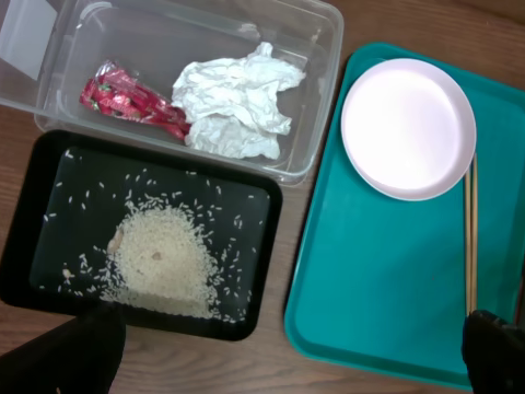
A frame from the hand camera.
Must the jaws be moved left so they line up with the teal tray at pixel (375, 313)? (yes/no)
No.

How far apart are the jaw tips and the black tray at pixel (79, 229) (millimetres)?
About 396 millimetres.

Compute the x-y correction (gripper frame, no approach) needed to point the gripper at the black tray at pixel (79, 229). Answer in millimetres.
It's 248 millimetres left and 138 millimetres down.

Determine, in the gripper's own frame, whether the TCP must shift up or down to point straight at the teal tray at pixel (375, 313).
Shift down.

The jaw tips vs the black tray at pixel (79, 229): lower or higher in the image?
The jaw tips are lower in the image.

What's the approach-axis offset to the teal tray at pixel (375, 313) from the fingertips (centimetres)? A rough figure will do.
28 centimetres along the approach axis.

